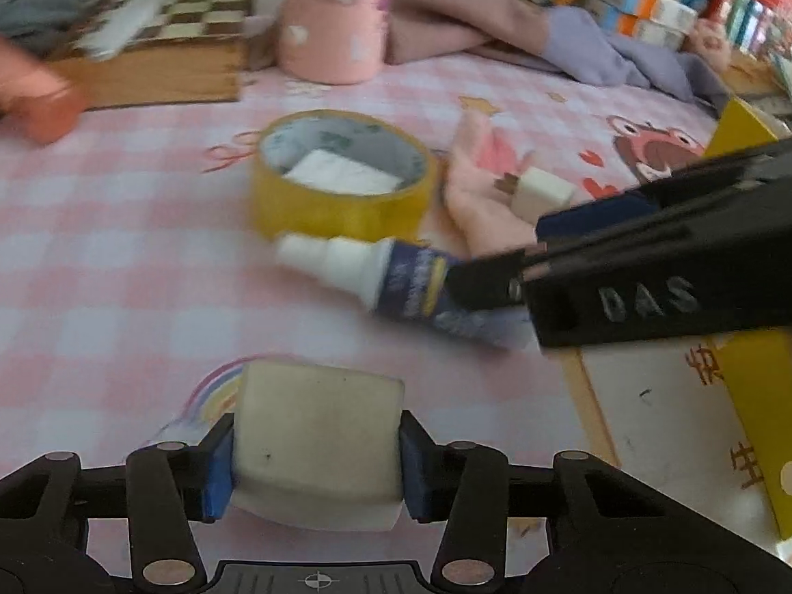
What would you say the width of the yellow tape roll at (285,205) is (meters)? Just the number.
0.086
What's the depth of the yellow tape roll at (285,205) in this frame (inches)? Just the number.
8.9
